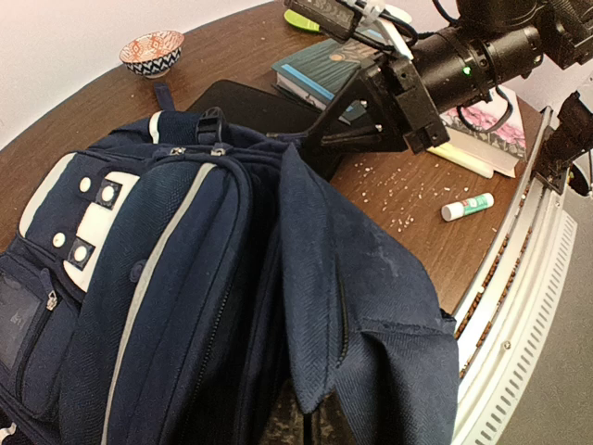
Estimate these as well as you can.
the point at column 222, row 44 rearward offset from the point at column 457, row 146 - 123 millimeters
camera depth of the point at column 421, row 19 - 639 millimeters
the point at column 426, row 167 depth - 403 millimeters
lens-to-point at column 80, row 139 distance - 390 millimeters
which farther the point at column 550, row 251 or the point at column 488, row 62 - The point at column 550, row 251
